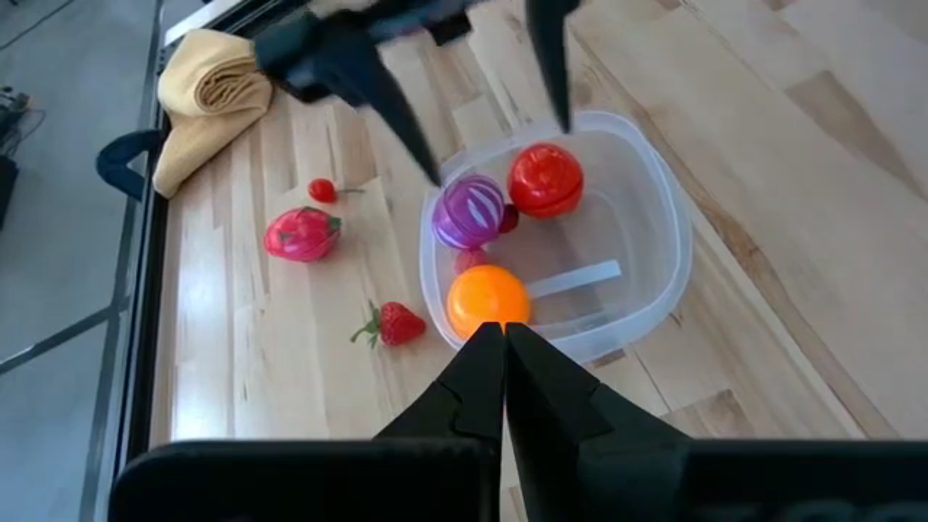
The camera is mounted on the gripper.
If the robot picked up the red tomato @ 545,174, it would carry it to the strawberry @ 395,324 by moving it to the left in the frame.
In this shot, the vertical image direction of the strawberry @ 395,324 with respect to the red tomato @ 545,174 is down.
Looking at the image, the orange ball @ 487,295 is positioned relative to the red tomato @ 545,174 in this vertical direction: down.
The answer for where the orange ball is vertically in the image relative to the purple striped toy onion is down.
